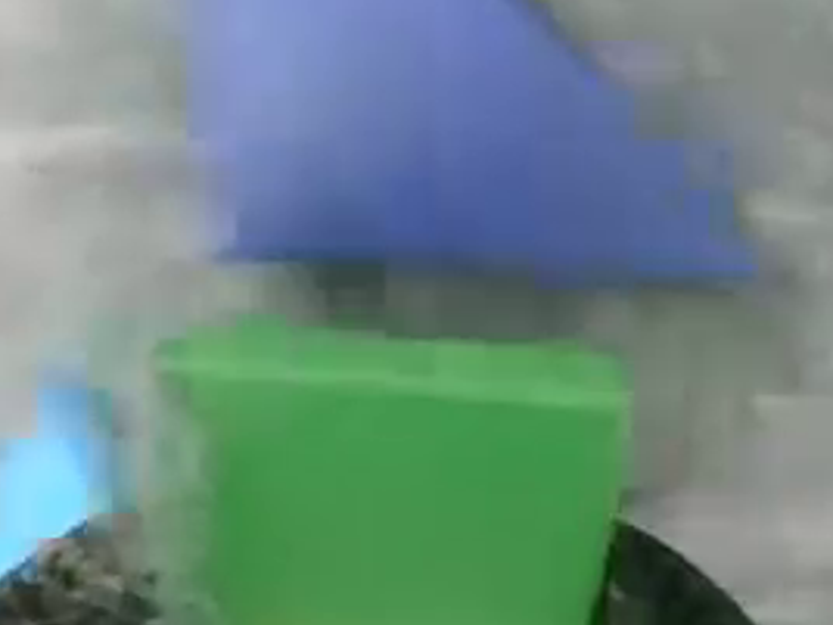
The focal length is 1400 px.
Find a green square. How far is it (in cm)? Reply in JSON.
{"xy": [408, 492], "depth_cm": 11.2}
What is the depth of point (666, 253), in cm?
12.8
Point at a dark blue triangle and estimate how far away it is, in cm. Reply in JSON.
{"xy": [393, 113], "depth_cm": 12.3}
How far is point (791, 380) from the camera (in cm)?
13.9
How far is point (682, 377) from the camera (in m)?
0.138
